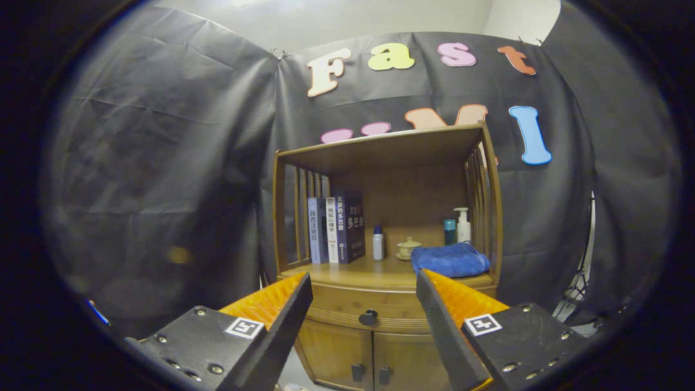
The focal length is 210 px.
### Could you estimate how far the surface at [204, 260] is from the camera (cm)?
It's about 62.4 centimeters away.

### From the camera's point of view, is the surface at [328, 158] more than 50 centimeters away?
Yes

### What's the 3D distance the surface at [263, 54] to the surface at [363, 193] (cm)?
Best guess: 129.8 centimeters.

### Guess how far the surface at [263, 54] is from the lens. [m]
Approximately 1.054 meters.

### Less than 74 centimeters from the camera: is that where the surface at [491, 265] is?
Yes

